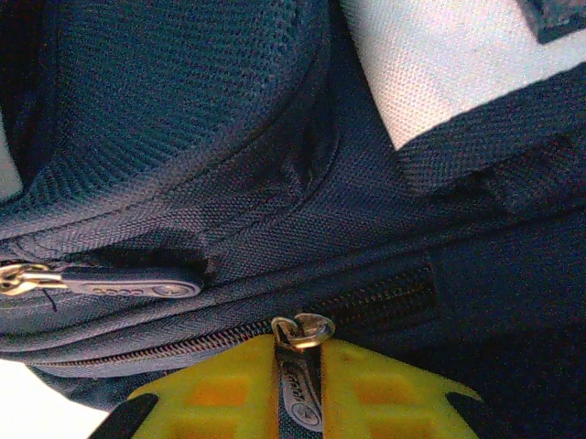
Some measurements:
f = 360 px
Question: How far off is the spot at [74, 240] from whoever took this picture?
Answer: around 7.7 cm

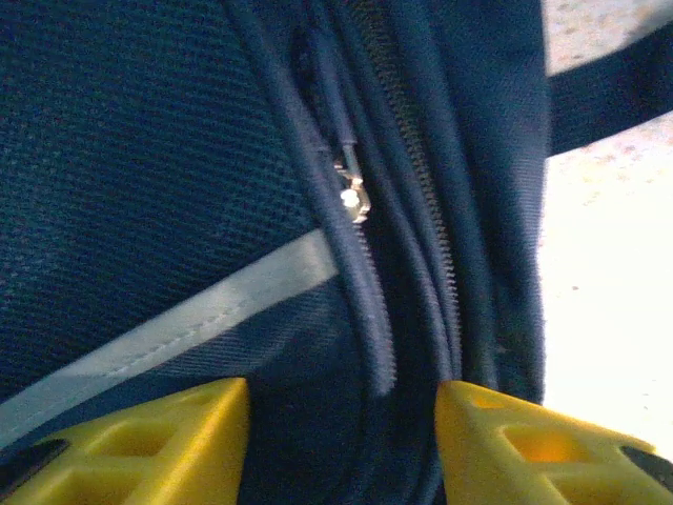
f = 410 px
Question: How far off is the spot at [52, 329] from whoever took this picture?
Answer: around 8.6 cm

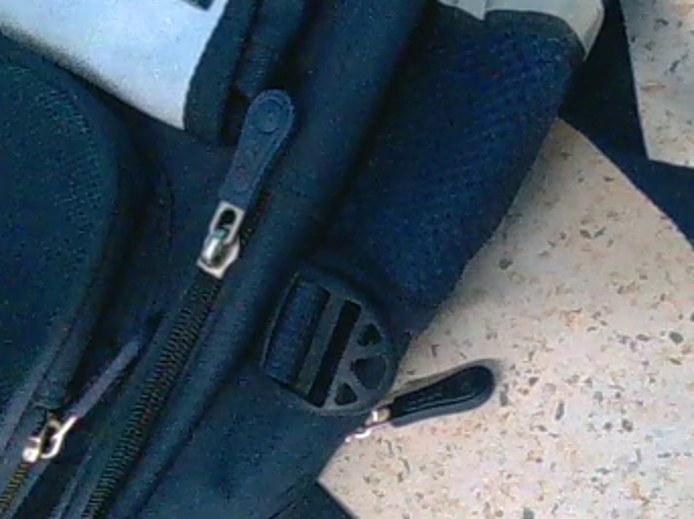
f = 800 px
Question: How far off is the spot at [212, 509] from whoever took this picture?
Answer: around 20.9 cm

